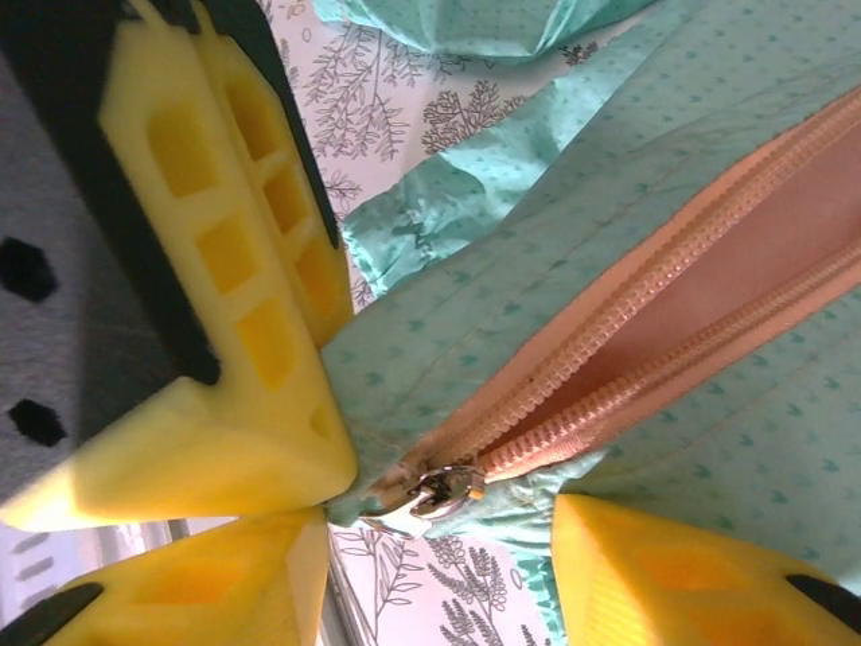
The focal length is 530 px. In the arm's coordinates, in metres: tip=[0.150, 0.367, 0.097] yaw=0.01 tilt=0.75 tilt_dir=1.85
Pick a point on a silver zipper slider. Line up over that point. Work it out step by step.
Silver zipper slider: at (444, 490)
Where the gripper would land: (441, 522)
Error right in the image ≈ 0.004 m
Error up in the image ≈ 0.006 m
Image right, in the arm's axes = (cos(yaw), sin(yaw)) = (cos(0.01), sin(0.01)) = (1.000, 0.010)
Image up, in the arm's axes = (-sin(yaw), cos(yaw)) = (-0.010, 1.000)
Move = error right · image right + error up · image up = 0.004 · (1.000, 0.010) + 0.006 · (-0.010, 1.000) = (0.004, 0.006) m
Goal = tip + move = (0.150, 0.367) + (0.004, 0.006) = (0.154, 0.373) m
Length of the move = √(0.004² + 0.006²) = 0.007 m
Lined up to begin with (within 0.02 m)? 0.007 < 0.02, so yes
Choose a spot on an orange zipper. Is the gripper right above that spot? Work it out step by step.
Orange zipper: at (479, 436)
Where the gripper would land: (441, 522)
Error right in the image ≈ 0.010 m
Error up in the image ≈ 0.013 m
Image right, in the arm's axes = (cos(yaw), sin(yaw)) = (cos(0.01), sin(0.01)) = (1.000, 0.010)
Image up, in the arm's axes = (-sin(yaw), cos(yaw)) = (-0.010, 1.000)
Move = error right · image right + error up · image up = 0.010 · (1.000, 0.010) + 0.013 · (-0.010, 1.000) = (0.010, 0.013) m
Goal = tip + move = (0.150, 0.367) + (0.010, 0.013) = (0.160, 0.380) m
Length of the move = √(0.010² + 0.013²) = 0.016 m
Lined up (within 0.02 m)? 0.016 < 0.02, so yes
